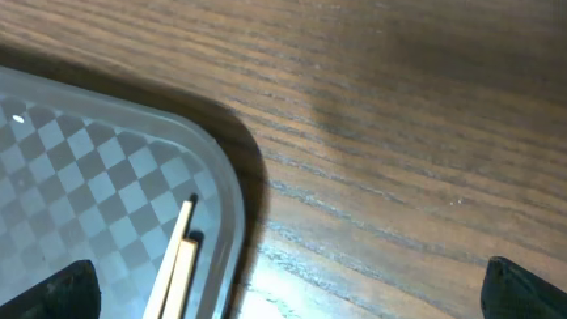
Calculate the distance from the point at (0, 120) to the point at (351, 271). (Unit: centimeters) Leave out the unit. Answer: 19.5
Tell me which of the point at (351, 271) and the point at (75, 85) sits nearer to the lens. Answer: point at (351, 271)
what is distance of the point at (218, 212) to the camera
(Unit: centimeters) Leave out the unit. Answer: 20.1
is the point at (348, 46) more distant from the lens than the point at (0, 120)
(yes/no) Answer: No.
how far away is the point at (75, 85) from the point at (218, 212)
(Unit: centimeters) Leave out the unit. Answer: 10.1
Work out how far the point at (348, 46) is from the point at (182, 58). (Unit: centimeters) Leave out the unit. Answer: 8.2
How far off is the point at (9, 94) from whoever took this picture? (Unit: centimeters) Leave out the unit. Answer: 22.0
